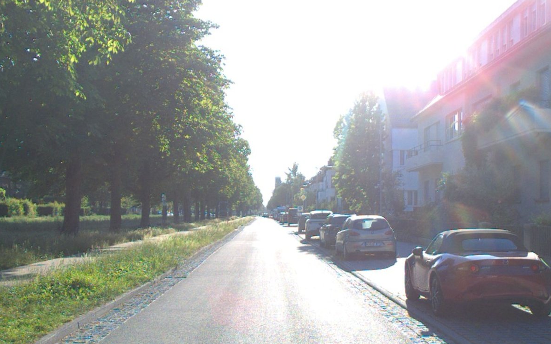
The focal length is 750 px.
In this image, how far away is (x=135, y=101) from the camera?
28469mm

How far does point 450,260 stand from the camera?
11.1 m

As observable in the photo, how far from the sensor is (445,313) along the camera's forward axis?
11.0 meters

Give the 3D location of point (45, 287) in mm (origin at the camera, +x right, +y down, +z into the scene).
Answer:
(-3987, 1907, 13026)

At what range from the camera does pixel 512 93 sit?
2562 centimetres

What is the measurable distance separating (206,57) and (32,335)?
2573 cm

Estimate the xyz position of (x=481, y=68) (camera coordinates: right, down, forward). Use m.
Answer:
(8.73, -4.16, 32.05)

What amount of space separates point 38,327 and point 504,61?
24.8 meters

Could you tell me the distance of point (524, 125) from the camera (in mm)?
25690

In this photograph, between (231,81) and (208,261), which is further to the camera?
(231,81)

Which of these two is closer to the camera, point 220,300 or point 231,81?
point 220,300

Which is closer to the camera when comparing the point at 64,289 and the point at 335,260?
the point at 64,289

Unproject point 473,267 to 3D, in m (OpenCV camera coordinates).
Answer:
(2.86, 1.31, 10.80)

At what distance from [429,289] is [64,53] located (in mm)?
10004

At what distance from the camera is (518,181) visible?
2585 centimetres

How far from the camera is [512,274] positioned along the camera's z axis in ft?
34.3

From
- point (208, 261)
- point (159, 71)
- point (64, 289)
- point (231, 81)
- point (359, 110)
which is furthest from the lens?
point (359, 110)

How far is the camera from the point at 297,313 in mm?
11363

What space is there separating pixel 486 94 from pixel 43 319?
27.2 m

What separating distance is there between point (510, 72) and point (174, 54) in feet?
44.2

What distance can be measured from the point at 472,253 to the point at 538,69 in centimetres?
1853

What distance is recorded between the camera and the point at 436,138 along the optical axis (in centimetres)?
4319

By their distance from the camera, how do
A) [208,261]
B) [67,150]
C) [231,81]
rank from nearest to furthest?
[208,261] → [67,150] → [231,81]
